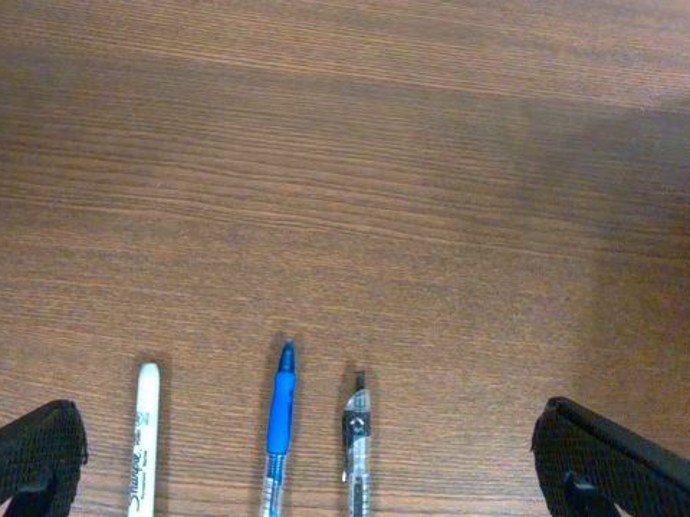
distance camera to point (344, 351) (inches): 10.2
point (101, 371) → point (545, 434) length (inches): 9.1
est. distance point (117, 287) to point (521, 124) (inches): 10.5
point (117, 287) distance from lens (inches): 10.1
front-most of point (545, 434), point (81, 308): point (545, 434)
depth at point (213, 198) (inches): 10.8
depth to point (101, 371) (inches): 9.6
